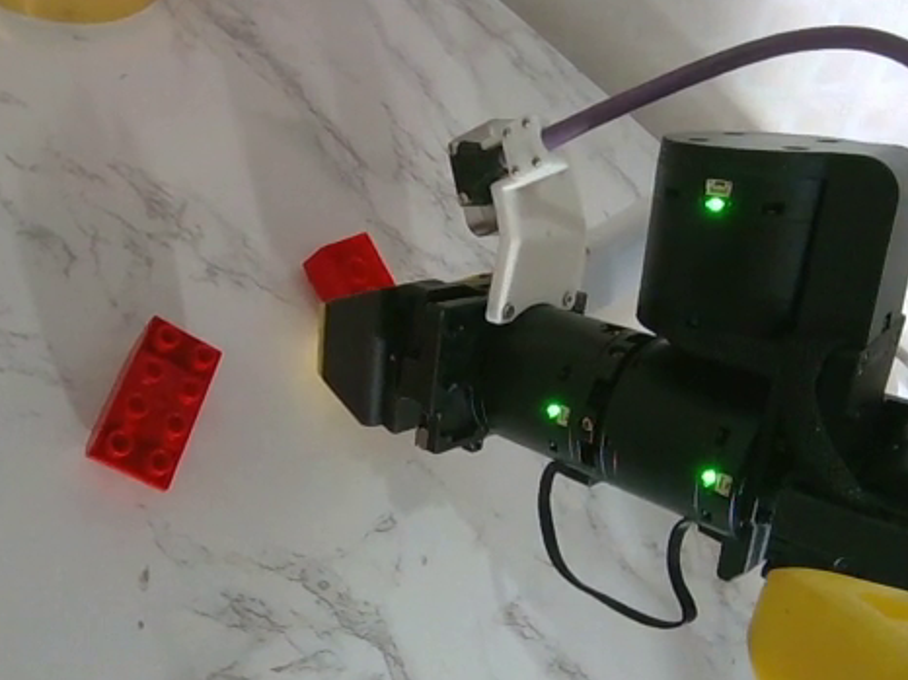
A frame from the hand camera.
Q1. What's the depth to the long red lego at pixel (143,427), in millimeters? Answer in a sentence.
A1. The estimated depth of the long red lego at pixel (143,427) from the camera is 283 millimeters.

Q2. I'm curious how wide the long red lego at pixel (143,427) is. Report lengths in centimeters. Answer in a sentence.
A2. Edge to edge, the long red lego at pixel (143,427) spans 3.3 centimeters.

